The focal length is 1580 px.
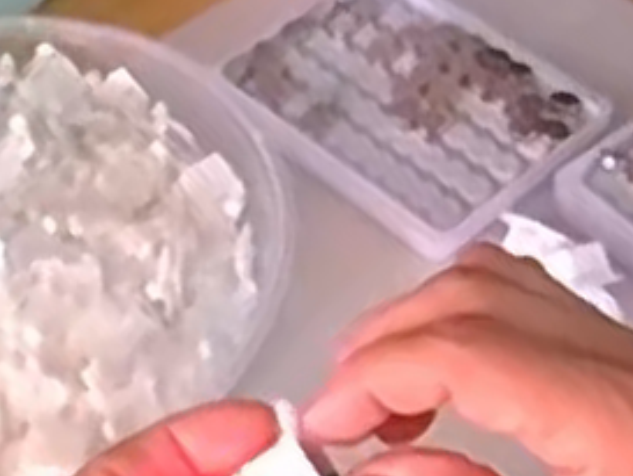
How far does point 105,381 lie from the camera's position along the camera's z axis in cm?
51.8

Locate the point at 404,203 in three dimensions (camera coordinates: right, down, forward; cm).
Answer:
(3.2, -1.3, 57.7)

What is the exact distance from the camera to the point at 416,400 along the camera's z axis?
342 millimetres

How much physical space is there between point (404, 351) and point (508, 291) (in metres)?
0.030

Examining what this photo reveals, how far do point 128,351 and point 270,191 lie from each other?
82 millimetres

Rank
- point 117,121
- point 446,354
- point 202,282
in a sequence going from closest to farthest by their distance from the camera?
point 446,354, point 202,282, point 117,121

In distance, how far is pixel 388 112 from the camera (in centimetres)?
60.8

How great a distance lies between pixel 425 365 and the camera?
0.336 meters

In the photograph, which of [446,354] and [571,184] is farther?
[571,184]

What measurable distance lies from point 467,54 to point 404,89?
0.096 ft

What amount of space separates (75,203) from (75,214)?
1.4 centimetres

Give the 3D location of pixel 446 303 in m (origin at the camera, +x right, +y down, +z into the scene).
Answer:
(0.029, 0.014, 0.350)

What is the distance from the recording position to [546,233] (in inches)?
21.42

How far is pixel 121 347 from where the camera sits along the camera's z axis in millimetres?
529

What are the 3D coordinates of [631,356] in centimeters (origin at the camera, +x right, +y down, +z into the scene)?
(6.8, 2.5, 34.0)

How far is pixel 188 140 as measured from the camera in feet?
1.932

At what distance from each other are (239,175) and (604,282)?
0.135m

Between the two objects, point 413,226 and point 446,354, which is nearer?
point 446,354

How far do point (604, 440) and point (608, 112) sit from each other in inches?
11.25

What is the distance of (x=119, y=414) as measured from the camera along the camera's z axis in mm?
513

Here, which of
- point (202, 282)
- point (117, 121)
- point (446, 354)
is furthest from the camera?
point (117, 121)

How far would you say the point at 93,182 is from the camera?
57.3cm
